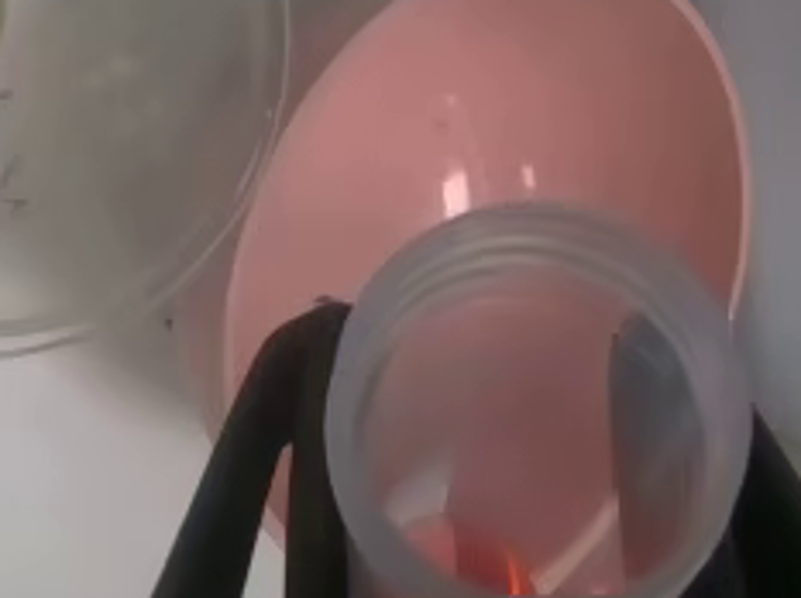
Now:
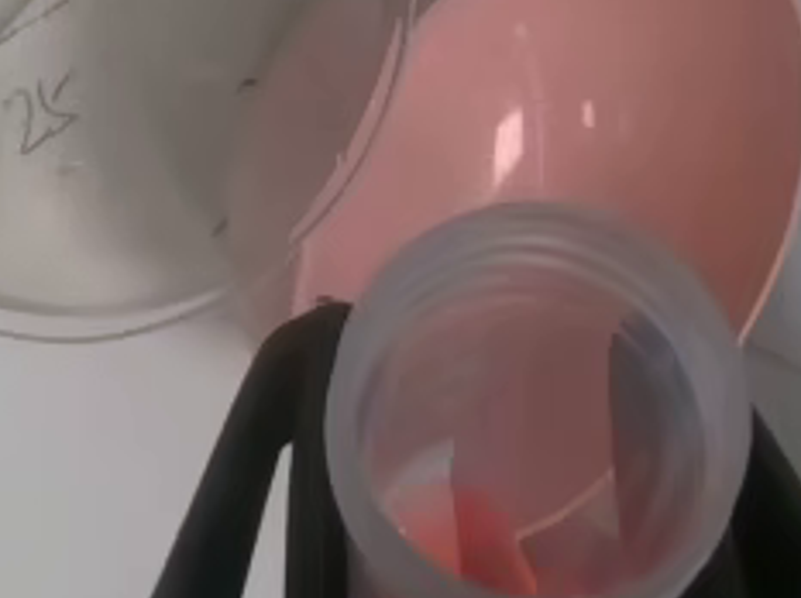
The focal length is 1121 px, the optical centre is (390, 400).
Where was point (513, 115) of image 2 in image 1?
[457, 174]
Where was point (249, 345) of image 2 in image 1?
[213, 424]
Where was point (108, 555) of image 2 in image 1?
out of view
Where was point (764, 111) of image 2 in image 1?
[696, 161]
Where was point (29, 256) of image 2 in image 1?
out of view
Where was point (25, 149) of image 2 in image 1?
out of view
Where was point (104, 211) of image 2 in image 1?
[57, 293]
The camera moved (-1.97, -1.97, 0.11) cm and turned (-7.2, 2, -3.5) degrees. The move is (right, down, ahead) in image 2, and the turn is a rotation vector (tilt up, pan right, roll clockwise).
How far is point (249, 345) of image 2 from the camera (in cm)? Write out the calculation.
Same point in image 1: (213, 424)
Lens distortion: small
Without the rotation = (213, 424) rotated by (7.2, -2, 3.5) degrees = (175, 270)
Disparity in y = 270 - 345 = -75 px
Pixels from centre = 270 - 400 = -130 px
Depth = (focal length * move down - pixels from centre * move ahead) / disparity = (1121 * (-1.97) - (-130) * 0.11) / (-75) = (-2208.37 - (-14.3)) / (-75) = -2194.07 / (-75) = 29.3 cm
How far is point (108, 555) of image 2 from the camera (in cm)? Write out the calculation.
Same point in image 1: out of view, so can't triangulate
Depth by eye ≈ 29.8 cm
